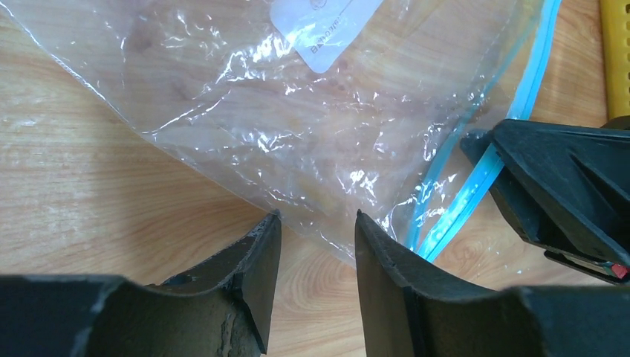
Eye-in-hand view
**whats the distance to the bag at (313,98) from the gripper fingers
Answer in cm. Answer in a sentence.**
Measured from the fingertips, the bag is 5.7 centimeters away.

**From the camera, how far is the white printed label, in cm? Answer in a sentence.**
The range from the camera to the white printed label is 15.0 centimeters.

**what sideways move puts the gripper in line with the white printed label, in cm? Answer in a sentence.**
Seen from the wrist camera, the white printed label is offset from the fingertips by 0.1 centimeters to the right.

